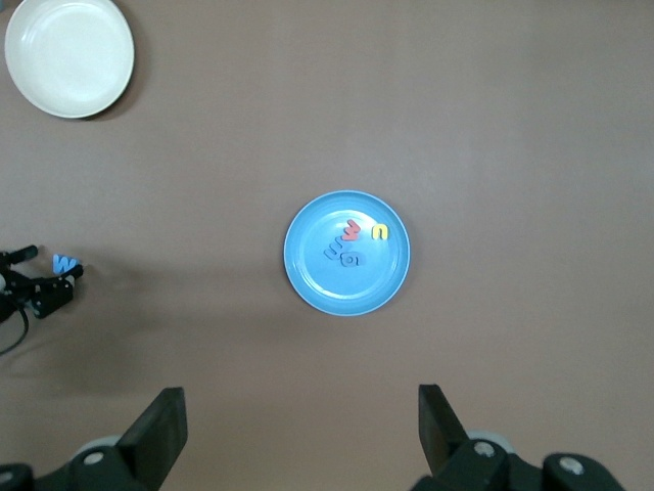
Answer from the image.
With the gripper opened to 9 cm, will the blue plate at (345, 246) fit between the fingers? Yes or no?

no

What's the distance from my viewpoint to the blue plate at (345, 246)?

It's roughly 638 mm from the lens.

